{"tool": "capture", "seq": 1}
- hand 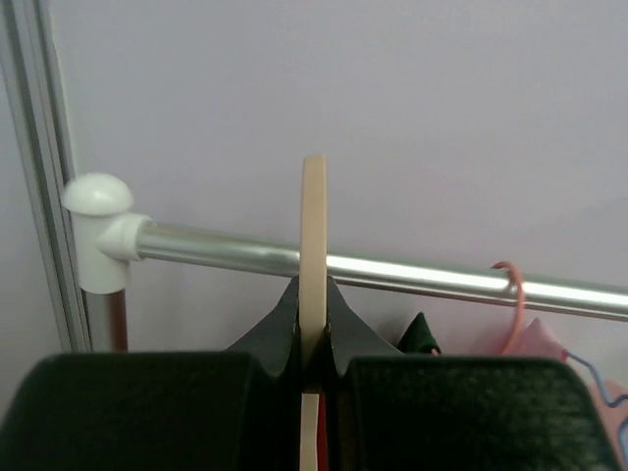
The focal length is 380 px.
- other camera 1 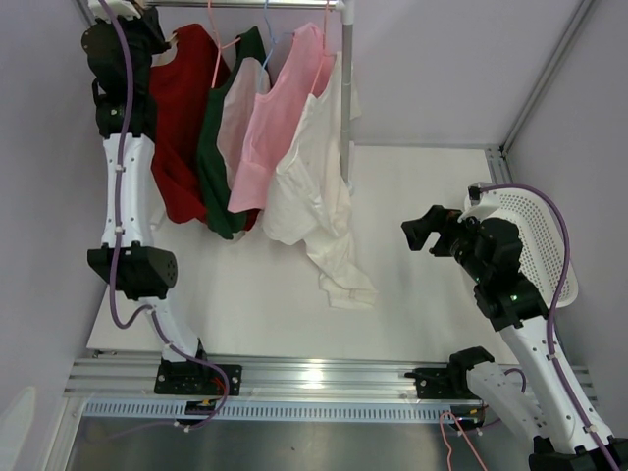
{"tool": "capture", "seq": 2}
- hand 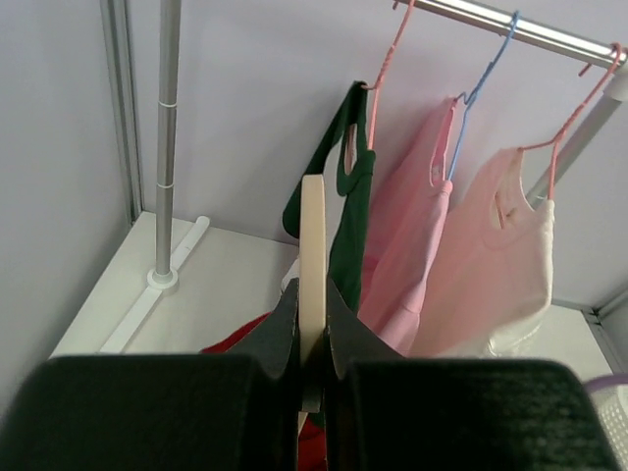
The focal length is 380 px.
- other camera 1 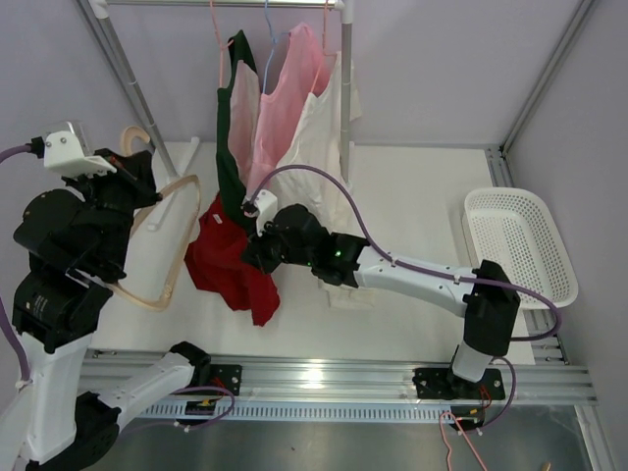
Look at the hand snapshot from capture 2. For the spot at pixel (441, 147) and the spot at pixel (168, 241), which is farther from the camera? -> spot at pixel (168, 241)
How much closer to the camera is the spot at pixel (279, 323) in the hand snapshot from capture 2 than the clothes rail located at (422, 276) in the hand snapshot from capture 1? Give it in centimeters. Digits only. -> 10.9
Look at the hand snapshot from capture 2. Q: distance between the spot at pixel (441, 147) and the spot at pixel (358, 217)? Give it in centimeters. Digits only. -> 18.8
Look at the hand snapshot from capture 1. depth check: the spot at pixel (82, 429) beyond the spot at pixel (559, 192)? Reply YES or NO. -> NO.
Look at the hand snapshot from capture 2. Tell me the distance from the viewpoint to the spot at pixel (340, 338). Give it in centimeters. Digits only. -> 8.7
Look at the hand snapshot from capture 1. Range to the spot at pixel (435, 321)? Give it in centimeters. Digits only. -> 49.4
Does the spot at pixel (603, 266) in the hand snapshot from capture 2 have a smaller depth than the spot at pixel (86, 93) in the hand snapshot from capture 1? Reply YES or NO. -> NO.
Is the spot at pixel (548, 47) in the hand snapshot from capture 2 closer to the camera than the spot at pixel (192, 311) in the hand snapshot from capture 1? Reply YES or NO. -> YES.
